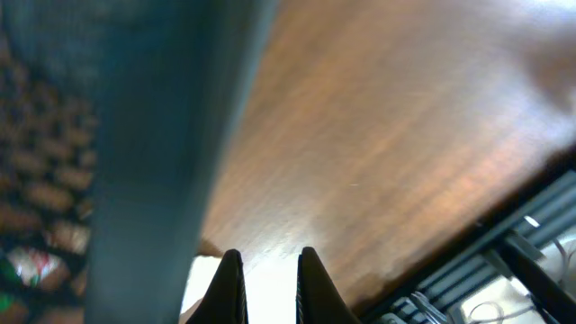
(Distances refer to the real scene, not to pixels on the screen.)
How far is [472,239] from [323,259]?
174mm

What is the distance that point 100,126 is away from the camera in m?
0.32

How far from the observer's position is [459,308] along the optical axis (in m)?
0.35

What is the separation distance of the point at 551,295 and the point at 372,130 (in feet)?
0.71

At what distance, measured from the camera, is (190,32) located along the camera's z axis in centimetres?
27.9

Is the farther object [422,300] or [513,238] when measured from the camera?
[422,300]

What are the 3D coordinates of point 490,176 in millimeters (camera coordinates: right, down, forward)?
(218, 15, 314)

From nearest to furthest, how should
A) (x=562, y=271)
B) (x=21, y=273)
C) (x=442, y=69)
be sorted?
1. (x=442, y=69)
2. (x=562, y=271)
3. (x=21, y=273)

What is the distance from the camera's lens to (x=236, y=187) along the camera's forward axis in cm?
35.0

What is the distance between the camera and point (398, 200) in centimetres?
33.6

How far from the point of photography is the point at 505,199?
12.77 inches

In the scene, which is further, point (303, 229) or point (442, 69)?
point (303, 229)

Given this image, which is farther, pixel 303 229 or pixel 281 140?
pixel 303 229

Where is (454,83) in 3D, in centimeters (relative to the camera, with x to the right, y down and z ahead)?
(16.3, -7.9, 28.6)

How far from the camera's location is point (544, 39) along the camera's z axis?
26.5cm

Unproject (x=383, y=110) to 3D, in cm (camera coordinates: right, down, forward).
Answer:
(9.8, -5.5, 30.2)

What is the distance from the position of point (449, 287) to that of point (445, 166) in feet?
0.49

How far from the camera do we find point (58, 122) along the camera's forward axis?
32.6cm

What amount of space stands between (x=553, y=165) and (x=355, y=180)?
0.680 feet

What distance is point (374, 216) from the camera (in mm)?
346

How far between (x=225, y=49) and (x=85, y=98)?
0.534ft

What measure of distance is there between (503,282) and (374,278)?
14.5 centimetres

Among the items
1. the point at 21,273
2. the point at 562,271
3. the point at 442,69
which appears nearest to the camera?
the point at 442,69
